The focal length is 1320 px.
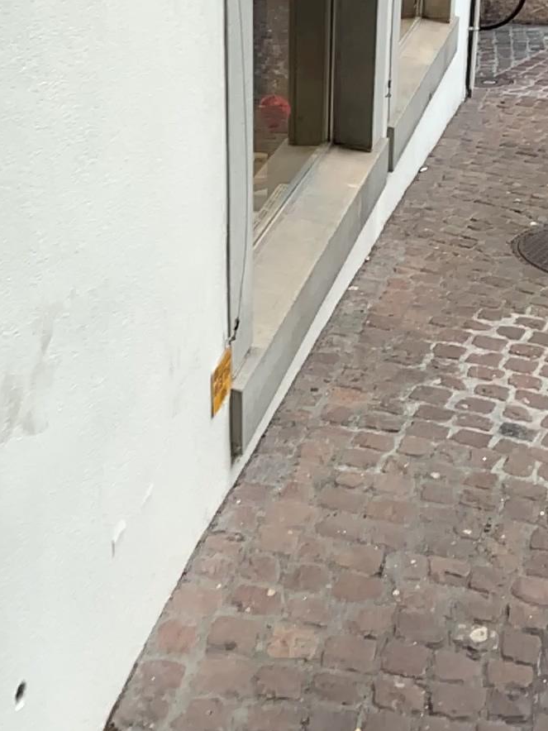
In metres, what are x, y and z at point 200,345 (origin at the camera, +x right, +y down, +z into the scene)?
(-0.15, -0.04, 2.76)

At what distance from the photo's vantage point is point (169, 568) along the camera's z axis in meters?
2.66

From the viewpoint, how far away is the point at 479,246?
471 cm

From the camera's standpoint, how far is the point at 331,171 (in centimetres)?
429

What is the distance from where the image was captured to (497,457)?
3263 millimetres

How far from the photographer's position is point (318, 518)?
117 inches

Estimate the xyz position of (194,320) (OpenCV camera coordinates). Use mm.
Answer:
(-160, -92, 2704)

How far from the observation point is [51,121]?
178 cm

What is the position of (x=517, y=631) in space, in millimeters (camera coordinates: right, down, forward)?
(480, 522, 2618)

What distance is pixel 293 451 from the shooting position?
3.24m

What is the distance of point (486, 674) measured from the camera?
8.19 ft

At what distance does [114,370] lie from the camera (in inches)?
84.6
